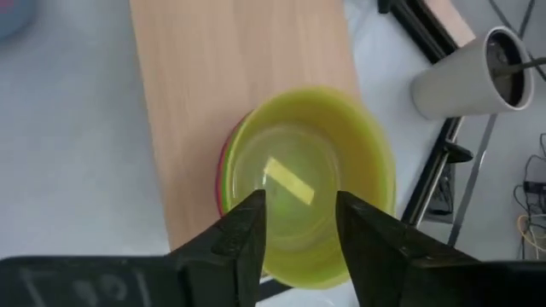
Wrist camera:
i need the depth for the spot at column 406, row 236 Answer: 6.7 cm
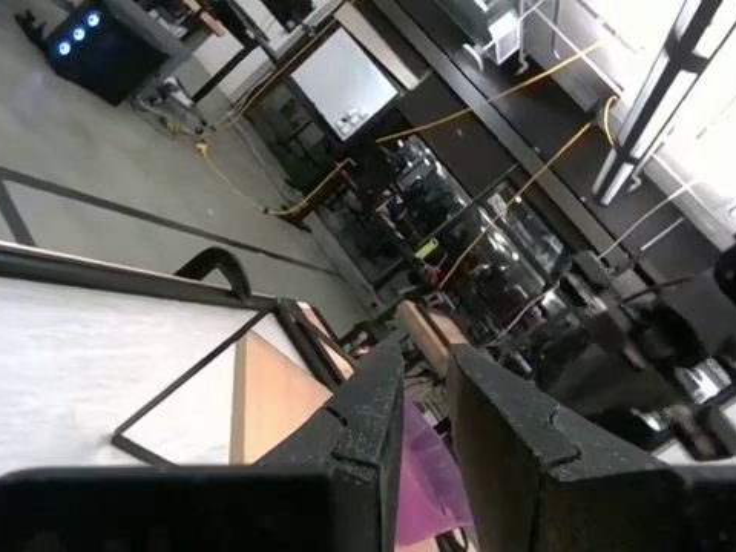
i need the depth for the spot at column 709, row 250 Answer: 402.2 cm
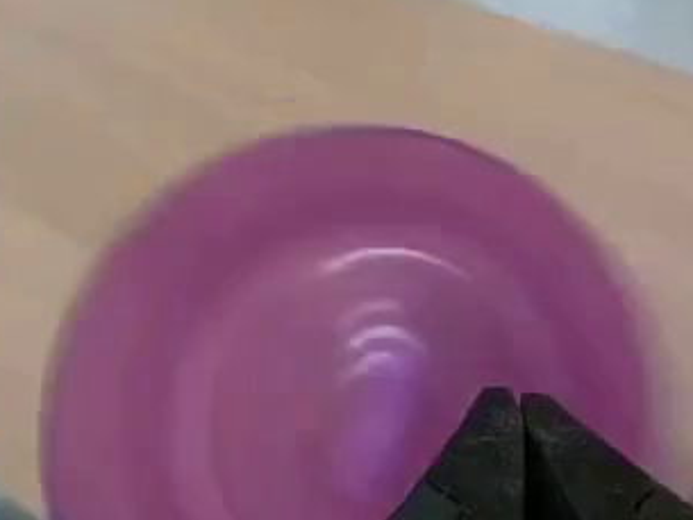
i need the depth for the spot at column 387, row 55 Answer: 23.8 cm
